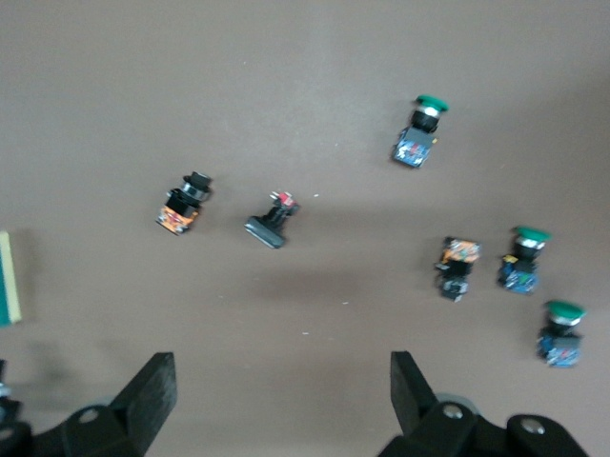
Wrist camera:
If I'm looking through this camera, how far away is the surface at [170, 257] (inches)? -> 18.6 inches.
Let me check the distance from the surface at [170, 257] to the surface at [115, 302]. Give it in inches. -> 3.9 inches.
The surface at [176, 273] is how far from the camera (inches)? -> 18.7 inches.
